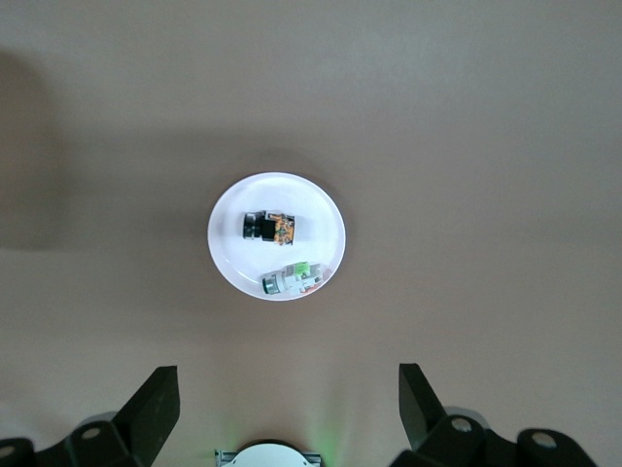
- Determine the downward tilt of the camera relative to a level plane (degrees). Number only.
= 70
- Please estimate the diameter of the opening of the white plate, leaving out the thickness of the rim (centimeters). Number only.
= 17.5
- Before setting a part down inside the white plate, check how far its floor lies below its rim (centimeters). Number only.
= 1.3
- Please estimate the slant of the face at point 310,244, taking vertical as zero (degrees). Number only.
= 87
